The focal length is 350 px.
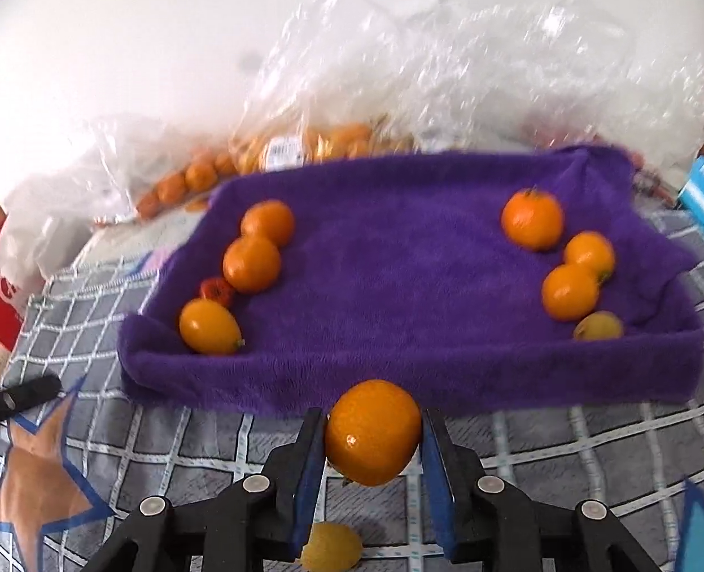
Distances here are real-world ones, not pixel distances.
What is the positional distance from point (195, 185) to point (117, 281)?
0.510ft

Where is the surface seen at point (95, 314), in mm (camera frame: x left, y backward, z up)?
(247, -268, -18)

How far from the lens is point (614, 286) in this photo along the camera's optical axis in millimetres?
186

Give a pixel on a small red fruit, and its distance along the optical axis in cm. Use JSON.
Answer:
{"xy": [215, 289], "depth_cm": 21.6}

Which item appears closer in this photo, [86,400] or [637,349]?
[637,349]

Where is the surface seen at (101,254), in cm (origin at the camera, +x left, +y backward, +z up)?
(31.1, -35.0, 4.9)

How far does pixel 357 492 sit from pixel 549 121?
34.3 cm

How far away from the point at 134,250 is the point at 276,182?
7.16 inches

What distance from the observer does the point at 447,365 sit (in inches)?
5.39

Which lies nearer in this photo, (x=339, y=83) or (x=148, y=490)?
(x=148, y=490)

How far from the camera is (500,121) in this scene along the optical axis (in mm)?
286

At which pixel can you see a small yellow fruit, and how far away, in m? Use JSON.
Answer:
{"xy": [331, 556], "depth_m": 0.102}

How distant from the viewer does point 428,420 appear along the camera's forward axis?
103mm

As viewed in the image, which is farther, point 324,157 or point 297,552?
point 324,157

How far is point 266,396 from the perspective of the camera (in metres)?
0.15

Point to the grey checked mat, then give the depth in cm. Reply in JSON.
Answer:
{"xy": [565, 471], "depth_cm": 11.9}

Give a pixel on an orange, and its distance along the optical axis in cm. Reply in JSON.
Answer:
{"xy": [373, 437], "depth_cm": 9.8}

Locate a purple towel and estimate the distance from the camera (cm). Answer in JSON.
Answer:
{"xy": [396, 262], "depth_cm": 23.2}

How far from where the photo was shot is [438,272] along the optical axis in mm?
219

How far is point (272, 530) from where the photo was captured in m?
0.06

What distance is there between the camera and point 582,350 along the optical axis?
126mm

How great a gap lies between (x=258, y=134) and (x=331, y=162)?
0.14 metres

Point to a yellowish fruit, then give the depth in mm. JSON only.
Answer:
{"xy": [597, 327], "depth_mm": 143}
